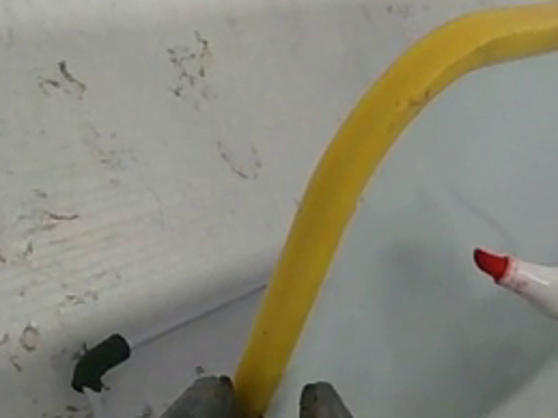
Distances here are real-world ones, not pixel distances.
[INFO] est. distance the spot at (352,26) to the spot at (449,272): 0.36 m.
[INFO] foreground pick, the spot at (78,233) vs the spot at (343,375): The spot at (343,375).
[INFO] the spot at (235,108) to the spot at (78,233) dist: 0.11 m.
[INFO] the spot at (302,29) distance from viewpoint: 0.49 m.
[INFO] depth to the spot at (352,26): 0.52 m.
[INFO] depth separation the spot at (449,272) to the spot at (235,108): 0.26 m.
[INFO] the spot at (524,218) distance to camera: 0.20 m.
[INFO] distance the spot at (302,29) to the spot at (524,218): 0.31 m.
